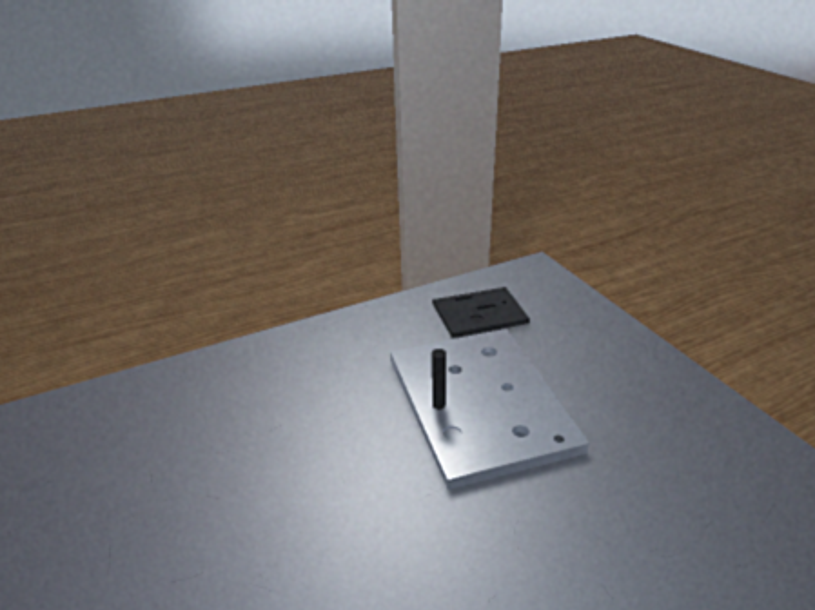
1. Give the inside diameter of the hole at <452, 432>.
2 cm.
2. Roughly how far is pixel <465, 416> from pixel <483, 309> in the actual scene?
20 cm.
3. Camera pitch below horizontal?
33°.
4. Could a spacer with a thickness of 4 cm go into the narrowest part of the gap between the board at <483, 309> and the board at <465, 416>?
No.
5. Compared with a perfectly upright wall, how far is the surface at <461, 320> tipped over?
88°.
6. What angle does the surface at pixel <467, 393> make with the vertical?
90°.
